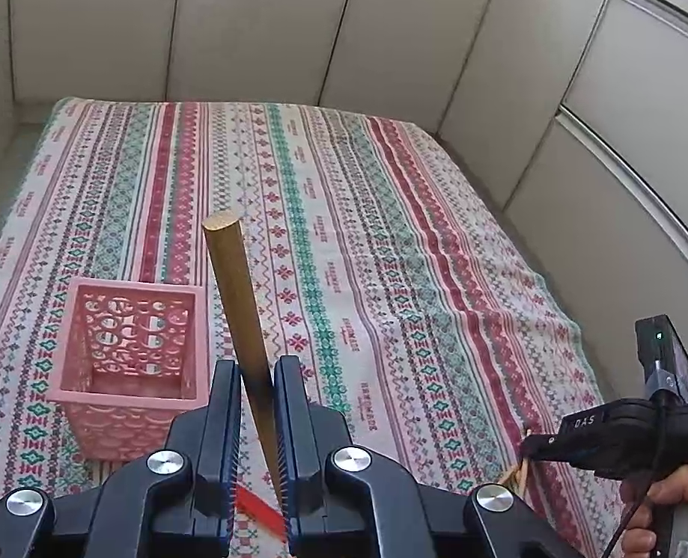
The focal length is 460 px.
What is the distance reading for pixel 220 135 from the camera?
567mm

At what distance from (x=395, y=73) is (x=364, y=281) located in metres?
0.92

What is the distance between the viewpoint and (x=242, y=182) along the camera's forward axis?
51.3 centimetres

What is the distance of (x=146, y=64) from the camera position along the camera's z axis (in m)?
0.95

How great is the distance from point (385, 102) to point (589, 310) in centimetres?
78.2

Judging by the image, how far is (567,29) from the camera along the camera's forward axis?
86.6cm

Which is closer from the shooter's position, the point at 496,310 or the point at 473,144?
the point at 496,310

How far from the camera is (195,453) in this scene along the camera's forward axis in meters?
0.08

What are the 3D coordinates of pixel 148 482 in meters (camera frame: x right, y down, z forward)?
(-0.032, 0.036, 0.070)

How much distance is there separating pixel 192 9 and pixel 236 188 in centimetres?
68.2

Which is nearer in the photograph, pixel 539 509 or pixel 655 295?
pixel 539 509

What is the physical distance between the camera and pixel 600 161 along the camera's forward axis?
851 mm

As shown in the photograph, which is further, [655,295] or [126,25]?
[126,25]

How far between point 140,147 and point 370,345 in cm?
35.7

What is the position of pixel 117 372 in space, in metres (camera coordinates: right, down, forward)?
(-0.158, 0.069, 0.295)

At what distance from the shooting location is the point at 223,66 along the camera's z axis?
1026mm

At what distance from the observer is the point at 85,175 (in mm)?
439
